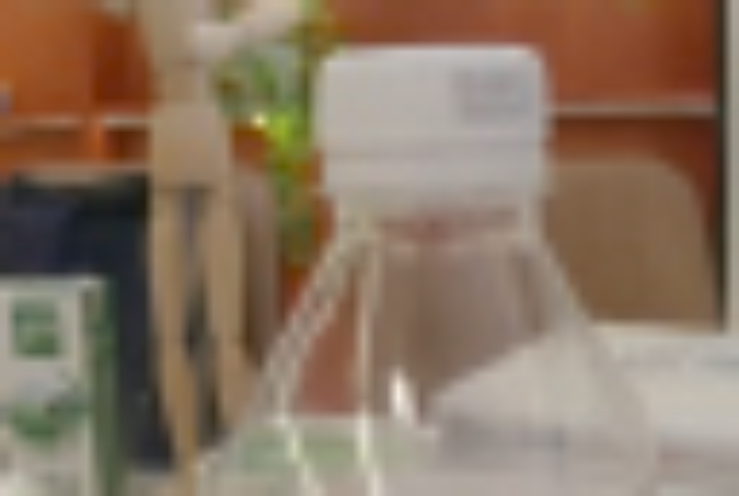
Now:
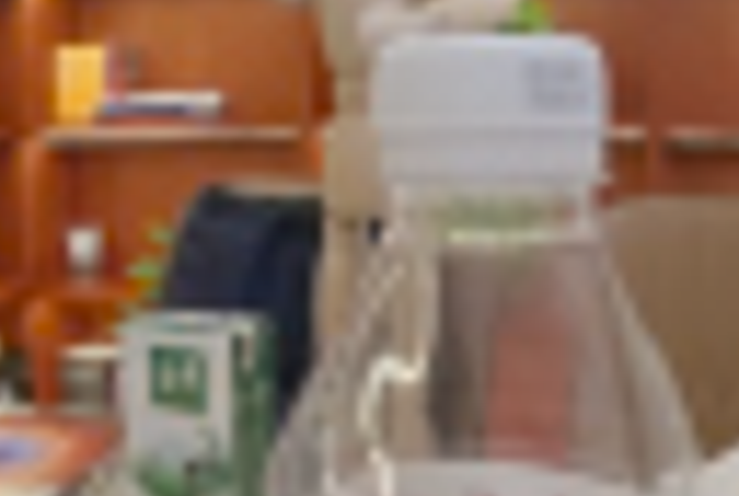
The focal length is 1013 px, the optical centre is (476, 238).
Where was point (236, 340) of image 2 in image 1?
[85, 295]
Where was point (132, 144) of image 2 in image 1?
out of view
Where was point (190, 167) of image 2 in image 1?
out of view
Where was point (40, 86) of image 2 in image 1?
out of view
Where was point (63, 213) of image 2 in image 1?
out of view
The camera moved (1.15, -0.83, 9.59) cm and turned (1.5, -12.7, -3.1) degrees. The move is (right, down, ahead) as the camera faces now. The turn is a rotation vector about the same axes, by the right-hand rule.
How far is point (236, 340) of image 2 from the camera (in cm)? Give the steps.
Match in image 1: (85, 295)
Lens distortion: too large to triangulate
Depth by eye ≈ 39.5 cm
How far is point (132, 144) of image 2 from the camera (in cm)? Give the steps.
Match in image 1: out of view, so can't triangulate
Depth by eye ≈ 258.1 cm
